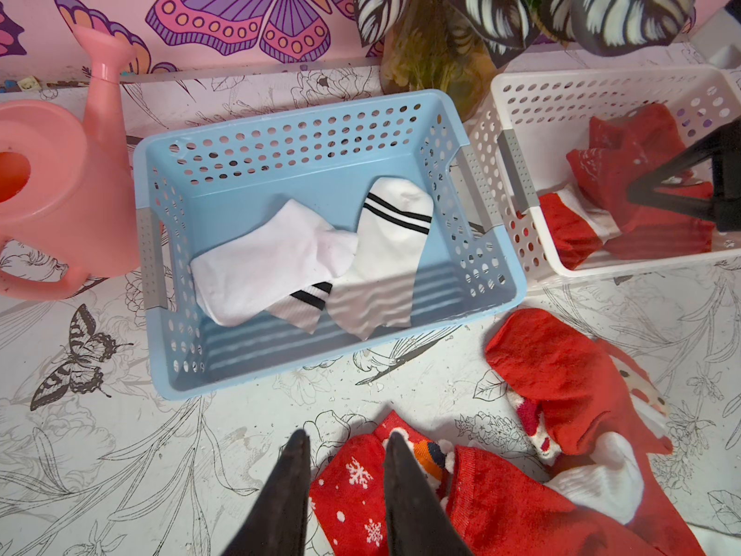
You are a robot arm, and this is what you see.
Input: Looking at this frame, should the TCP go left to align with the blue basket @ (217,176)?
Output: yes
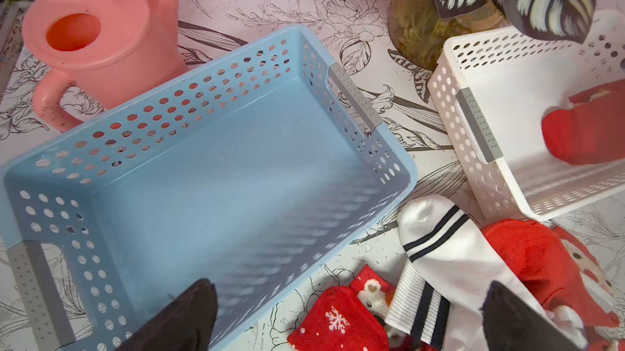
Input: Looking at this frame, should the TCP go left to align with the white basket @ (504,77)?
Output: no
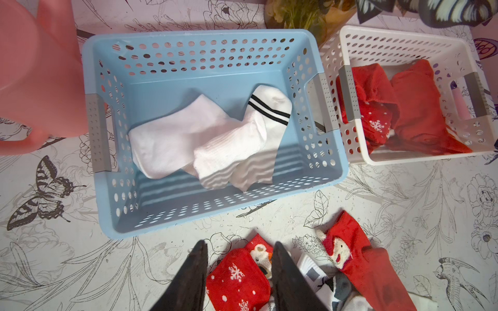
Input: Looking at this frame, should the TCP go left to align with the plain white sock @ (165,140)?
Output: yes
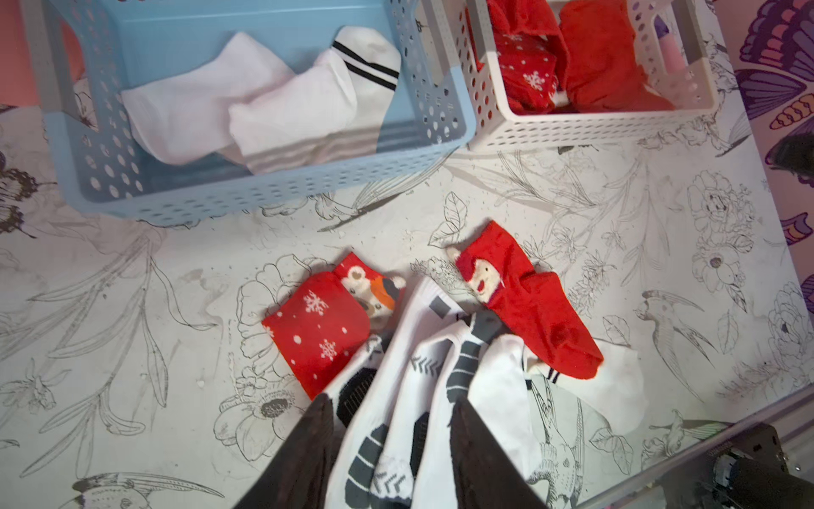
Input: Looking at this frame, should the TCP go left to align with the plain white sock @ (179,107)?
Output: yes
